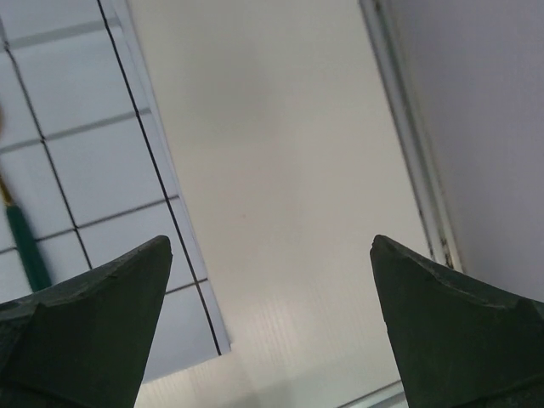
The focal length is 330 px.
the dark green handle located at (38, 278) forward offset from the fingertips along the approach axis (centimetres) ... 4.7
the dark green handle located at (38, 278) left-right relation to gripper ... left
